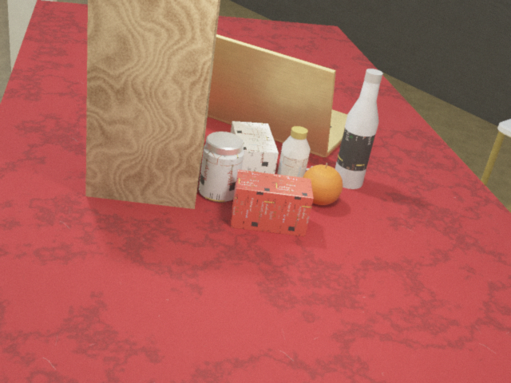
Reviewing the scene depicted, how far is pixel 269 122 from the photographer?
1.38 meters

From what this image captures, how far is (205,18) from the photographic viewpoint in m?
0.96

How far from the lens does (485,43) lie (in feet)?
12.12

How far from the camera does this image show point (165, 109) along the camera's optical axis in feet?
3.39

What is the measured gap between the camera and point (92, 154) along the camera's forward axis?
107.3 cm

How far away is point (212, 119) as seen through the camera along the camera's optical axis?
4.781 feet

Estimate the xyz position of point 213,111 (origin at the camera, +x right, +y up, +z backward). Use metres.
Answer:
(-0.093, 0.178, -1.442)

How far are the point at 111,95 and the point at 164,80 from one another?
0.292 feet

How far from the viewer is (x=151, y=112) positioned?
3.394 ft

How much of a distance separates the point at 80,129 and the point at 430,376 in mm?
837

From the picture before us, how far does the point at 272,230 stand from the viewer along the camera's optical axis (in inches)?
43.13

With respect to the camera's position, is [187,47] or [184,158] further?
[184,158]

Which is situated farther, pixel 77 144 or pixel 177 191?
pixel 77 144

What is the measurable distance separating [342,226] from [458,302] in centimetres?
24.1

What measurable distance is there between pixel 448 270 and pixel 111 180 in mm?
584

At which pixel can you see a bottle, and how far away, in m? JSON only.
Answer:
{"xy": [359, 133], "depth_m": 1.210}

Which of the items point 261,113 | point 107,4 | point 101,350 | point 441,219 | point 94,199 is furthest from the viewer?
point 261,113

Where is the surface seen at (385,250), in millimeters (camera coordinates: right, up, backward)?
(220, -101, -1100)
